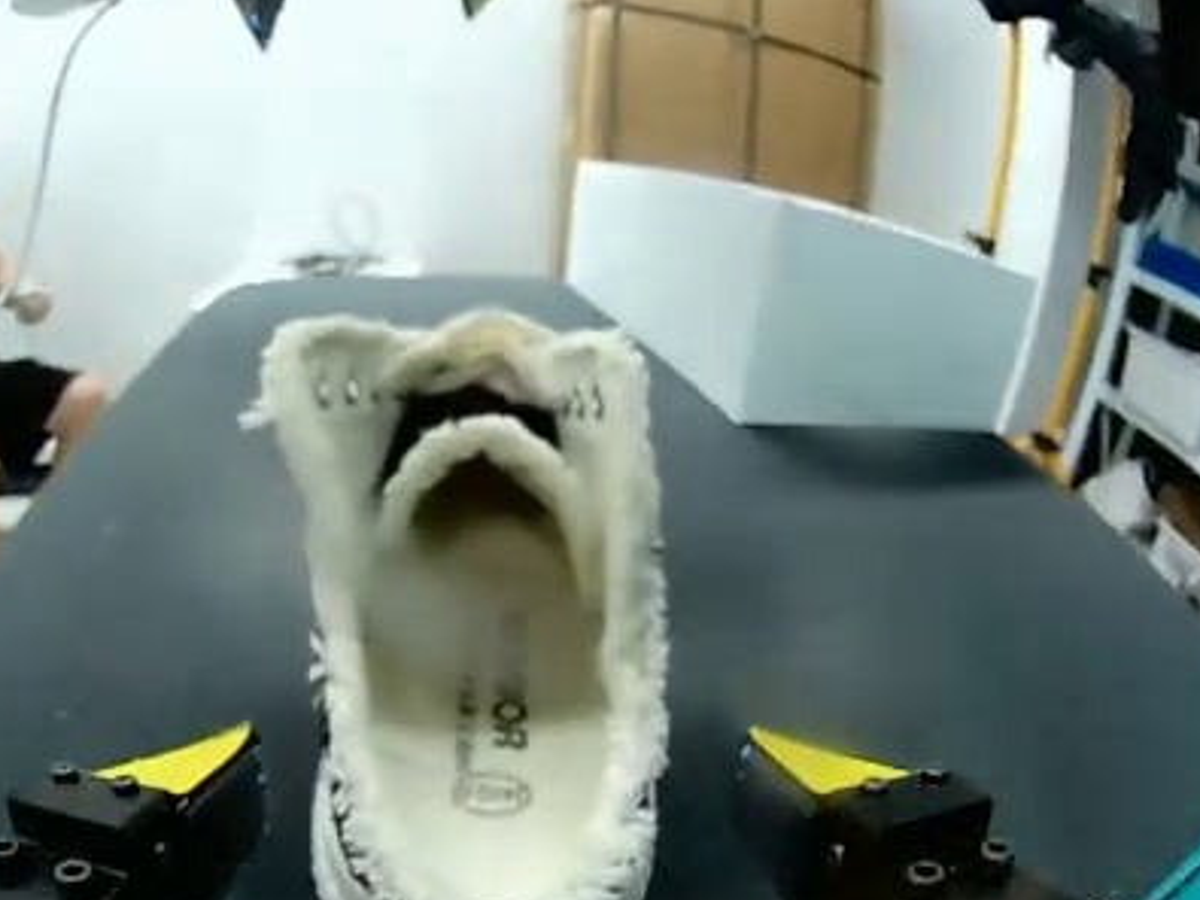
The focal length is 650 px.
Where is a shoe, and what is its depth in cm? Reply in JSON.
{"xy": [460, 843], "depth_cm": 11.3}
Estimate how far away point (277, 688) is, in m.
0.181
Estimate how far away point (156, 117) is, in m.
1.128
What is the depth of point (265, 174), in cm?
126.5
